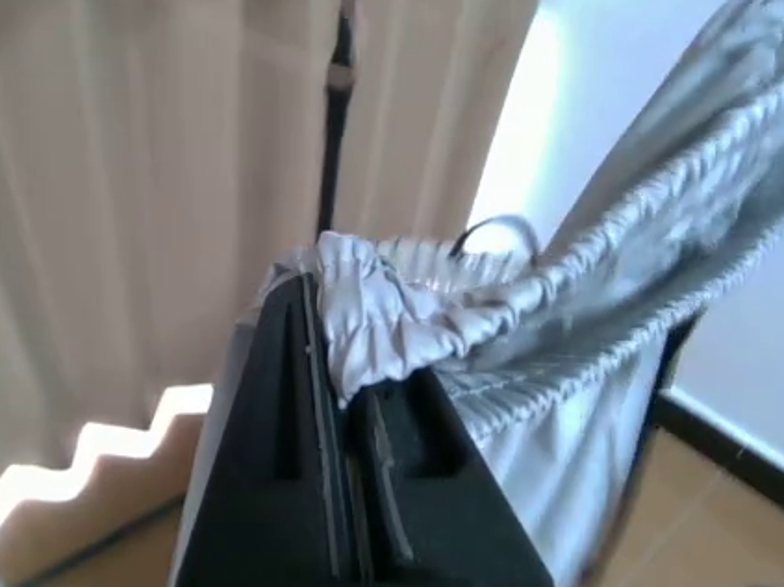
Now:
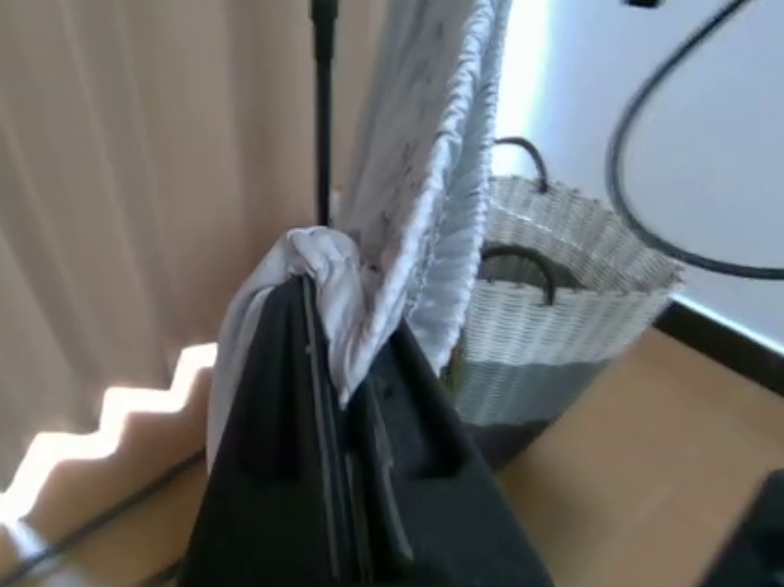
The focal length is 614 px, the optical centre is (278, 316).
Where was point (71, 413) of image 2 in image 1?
[43, 449]
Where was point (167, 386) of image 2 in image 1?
[146, 426]
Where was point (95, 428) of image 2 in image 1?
[67, 465]
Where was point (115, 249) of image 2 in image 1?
[106, 289]
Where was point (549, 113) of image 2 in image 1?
[545, 188]
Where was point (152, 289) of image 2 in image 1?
[139, 331]
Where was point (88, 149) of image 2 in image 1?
[89, 190]
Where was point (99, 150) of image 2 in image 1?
[101, 193]
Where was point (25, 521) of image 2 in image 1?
out of view
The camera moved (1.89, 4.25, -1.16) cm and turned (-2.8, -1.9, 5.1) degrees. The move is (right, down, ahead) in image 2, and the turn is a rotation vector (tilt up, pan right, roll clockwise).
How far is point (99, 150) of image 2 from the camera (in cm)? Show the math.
Match in image 1: (101, 193)
Lens distortion: small
Corrected for the turn = (101, 193) rotated by (2.8, 1.9, -5.1) degrees = (110, 178)
Parallax in y = 178 - 150 = 28 px
Pixels from centre = 178 - 316 = -138 px
Depth = (focal length * move down - pixels from centre * move ahead) / parallax = (614 * 4.25 - (-138) * (-1.16)) / 28 = (2609.5 - 160.08) / 28 = 2449.42 / 28 = 87.5 cm
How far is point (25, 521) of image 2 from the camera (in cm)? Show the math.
Match in image 1: out of view, so can't triangulate
Depth ≈ 110.1 cm
